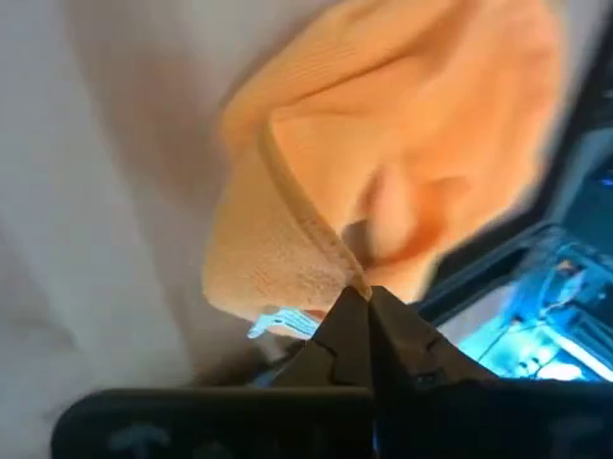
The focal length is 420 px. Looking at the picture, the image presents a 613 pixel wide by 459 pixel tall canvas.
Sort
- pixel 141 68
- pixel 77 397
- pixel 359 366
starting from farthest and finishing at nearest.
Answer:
pixel 77 397 → pixel 141 68 → pixel 359 366

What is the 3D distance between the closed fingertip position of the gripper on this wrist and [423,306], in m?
0.276

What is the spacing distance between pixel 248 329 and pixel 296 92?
0.152 metres

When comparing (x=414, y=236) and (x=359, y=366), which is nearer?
(x=359, y=366)

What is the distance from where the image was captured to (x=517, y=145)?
0.291 meters

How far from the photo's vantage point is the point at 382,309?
0.293ft

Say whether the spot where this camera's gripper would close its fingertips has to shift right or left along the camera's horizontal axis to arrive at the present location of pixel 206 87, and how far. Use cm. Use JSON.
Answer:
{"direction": "left", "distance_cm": 5.3}

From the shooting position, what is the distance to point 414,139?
0.230 meters

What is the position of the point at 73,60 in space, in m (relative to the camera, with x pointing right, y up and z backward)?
(-0.076, 0.055, -0.137)

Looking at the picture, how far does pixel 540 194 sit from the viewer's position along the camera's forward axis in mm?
406

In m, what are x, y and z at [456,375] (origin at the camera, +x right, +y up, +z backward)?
(0.022, -0.022, -0.061)

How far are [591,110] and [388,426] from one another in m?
0.371

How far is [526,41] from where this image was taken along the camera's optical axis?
0.239 meters

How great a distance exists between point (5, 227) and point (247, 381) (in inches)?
6.78

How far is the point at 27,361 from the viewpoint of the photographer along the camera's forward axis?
0.187 meters

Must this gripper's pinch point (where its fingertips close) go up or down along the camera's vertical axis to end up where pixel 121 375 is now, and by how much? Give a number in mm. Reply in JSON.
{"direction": "down", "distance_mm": 60}

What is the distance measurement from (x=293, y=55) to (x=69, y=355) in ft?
0.565

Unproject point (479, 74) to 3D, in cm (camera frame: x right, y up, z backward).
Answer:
(10.0, 8.9, -23.5)

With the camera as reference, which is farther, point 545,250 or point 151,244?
point 545,250

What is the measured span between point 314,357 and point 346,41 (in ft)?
0.512

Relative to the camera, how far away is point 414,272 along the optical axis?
257mm

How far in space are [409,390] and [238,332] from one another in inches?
8.20

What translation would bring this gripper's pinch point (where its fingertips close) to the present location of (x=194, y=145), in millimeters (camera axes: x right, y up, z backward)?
(-61, 54, -68)

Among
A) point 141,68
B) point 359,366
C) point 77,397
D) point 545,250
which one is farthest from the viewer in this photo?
point 545,250

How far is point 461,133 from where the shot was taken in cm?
25.2

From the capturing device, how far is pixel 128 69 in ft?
0.482

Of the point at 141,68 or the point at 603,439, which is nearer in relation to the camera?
the point at 603,439
